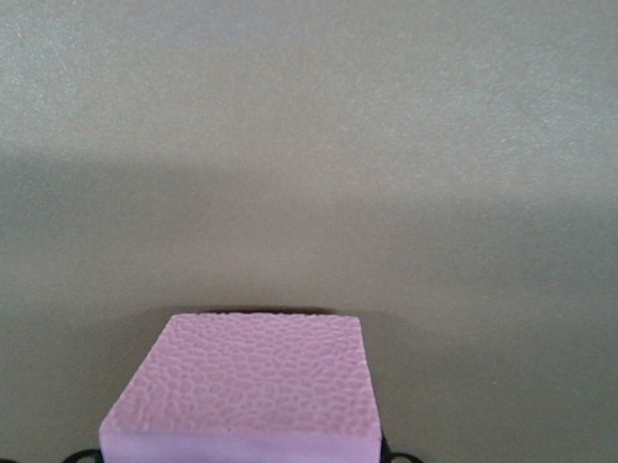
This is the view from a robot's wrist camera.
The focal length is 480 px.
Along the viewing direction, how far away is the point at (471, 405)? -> 17.1 centimeters
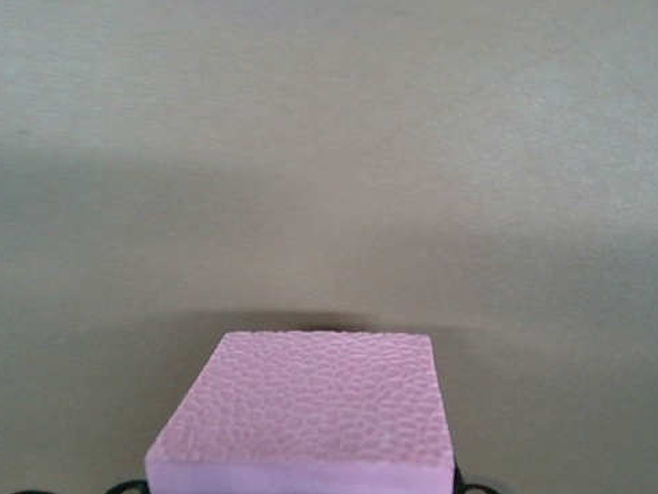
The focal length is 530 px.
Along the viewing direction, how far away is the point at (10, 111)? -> 17.6 centimeters
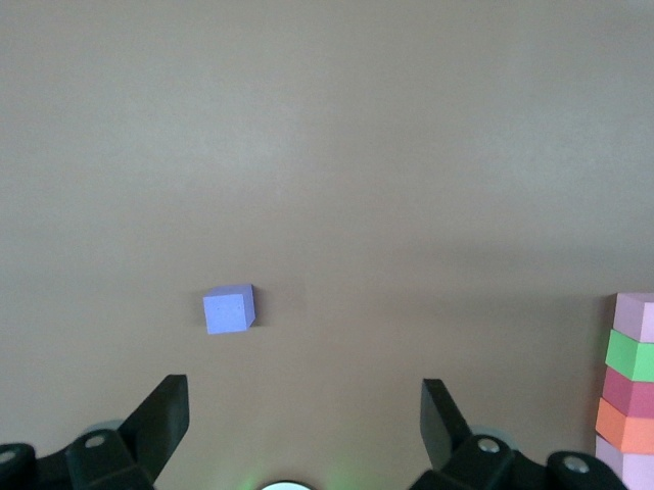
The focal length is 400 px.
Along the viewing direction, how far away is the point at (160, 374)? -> 67.6 centimeters
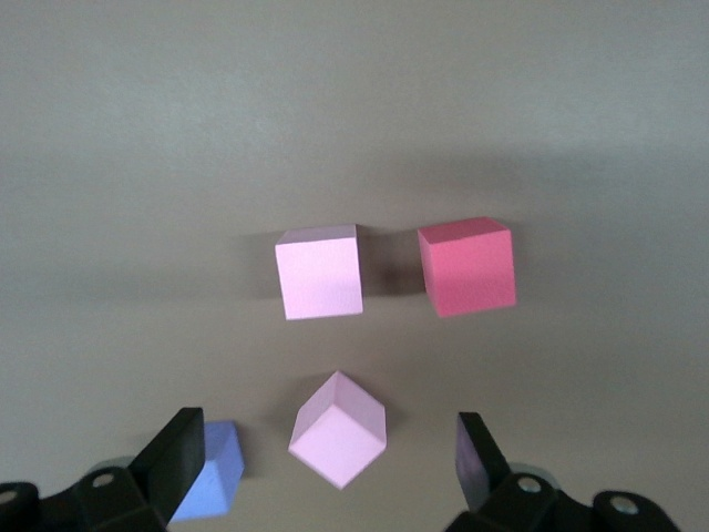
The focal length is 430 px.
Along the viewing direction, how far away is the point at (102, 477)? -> 10.4 centimeters
